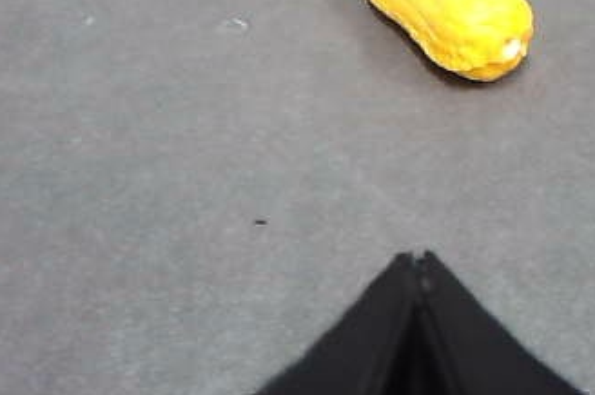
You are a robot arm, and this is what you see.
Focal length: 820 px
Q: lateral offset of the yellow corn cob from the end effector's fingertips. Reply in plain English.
12 millimetres to the right, roughly.

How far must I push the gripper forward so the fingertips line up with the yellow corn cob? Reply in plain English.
Still 248 millimetres.

